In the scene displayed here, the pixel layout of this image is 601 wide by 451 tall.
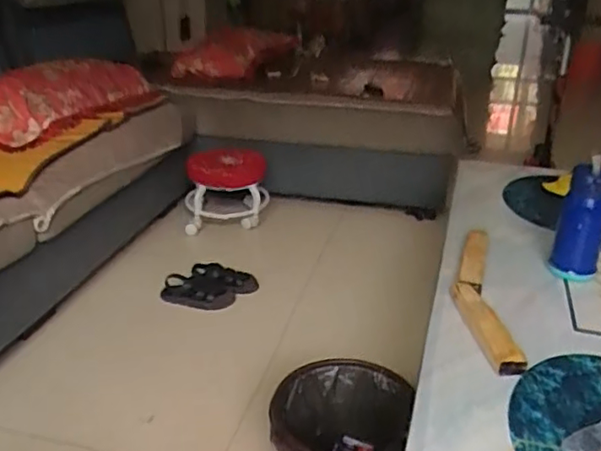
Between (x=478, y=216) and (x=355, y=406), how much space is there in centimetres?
54.9

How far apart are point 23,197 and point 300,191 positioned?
1.174 meters

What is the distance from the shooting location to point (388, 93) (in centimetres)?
232.3

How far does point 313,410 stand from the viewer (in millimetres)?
1083

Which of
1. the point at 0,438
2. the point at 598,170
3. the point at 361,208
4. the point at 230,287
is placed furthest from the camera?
the point at 361,208

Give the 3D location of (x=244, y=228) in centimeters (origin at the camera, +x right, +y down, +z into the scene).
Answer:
(-20.5, 1.1, 215.7)

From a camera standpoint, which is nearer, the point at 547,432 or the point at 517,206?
the point at 547,432

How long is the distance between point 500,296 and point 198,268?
3.301 ft

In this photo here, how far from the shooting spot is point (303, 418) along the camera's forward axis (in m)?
1.090

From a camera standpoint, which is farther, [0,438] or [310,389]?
[0,438]

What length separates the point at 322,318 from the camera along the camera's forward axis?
1.735 metres

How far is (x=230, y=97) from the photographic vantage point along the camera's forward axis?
224.2 cm

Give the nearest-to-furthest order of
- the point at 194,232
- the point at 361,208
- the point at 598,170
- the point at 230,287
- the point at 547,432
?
the point at 547,432, the point at 598,170, the point at 230,287, the point at 194,232, the point at 361,208

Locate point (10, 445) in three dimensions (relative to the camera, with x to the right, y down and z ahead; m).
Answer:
(-0.606, 0.459, 1.224)

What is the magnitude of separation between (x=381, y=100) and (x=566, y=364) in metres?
1.606

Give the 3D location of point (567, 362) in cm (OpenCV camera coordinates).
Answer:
(39.5, 20.3, 88.6)

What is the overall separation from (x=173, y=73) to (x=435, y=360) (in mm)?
1646

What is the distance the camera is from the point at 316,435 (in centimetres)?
110.9

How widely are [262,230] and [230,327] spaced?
0.525m

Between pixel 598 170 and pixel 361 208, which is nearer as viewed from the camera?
pixel 598 170

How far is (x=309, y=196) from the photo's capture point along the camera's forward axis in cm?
238.7

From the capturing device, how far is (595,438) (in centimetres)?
73.5

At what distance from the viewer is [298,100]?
230.7 cm
